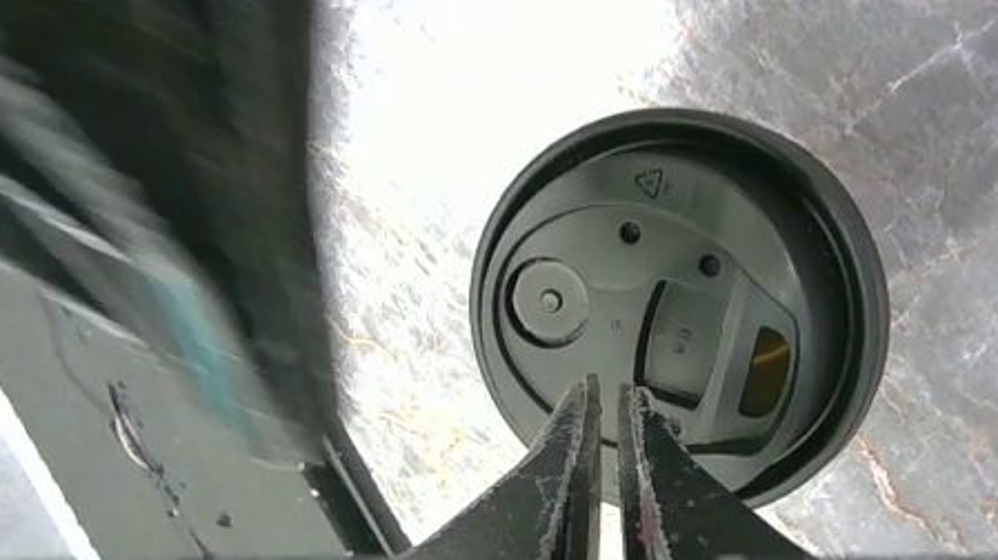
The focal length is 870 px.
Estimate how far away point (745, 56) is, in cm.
26.1
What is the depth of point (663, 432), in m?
0.122
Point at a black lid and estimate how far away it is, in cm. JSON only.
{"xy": [676, 252], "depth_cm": 16.7}
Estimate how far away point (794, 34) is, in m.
0.256
